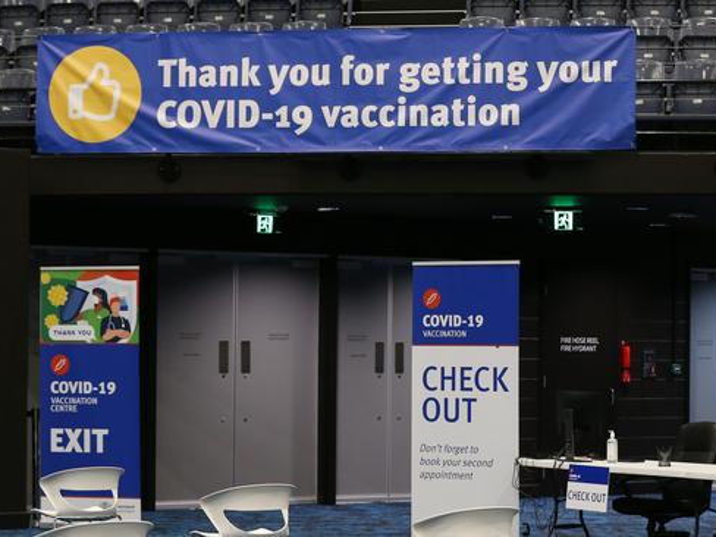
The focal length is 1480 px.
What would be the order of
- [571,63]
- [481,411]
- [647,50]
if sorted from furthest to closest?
[647,50] > [571,63] > [481,411]

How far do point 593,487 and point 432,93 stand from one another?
3657 mm

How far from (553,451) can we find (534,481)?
421mm

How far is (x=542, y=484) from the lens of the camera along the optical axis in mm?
15230

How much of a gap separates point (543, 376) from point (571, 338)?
1.64 feet

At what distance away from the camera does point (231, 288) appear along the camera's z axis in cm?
1475

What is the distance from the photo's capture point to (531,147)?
11.6m

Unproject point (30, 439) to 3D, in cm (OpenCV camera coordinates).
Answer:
(-301, 157, 1359)

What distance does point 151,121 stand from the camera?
474 inches

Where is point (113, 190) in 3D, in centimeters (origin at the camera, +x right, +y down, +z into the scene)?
(-202, -65, 1222)

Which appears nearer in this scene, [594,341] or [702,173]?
[702,173]

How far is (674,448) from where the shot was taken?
12.3m

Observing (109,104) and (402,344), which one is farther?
(402,344)

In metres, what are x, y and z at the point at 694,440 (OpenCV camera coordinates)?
(2.58, 1.32, 11.36)

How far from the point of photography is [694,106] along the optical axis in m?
12.7

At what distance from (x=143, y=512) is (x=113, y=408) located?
3.77 metres

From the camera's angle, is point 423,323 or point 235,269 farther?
point 235,269

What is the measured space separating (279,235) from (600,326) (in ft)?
11.7

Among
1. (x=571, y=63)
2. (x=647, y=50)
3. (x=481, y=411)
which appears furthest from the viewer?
(x=647, y=50)

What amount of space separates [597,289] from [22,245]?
6311 mm

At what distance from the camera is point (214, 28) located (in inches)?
579

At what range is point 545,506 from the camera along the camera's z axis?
576 inches

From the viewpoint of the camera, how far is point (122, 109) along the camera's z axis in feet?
39.7
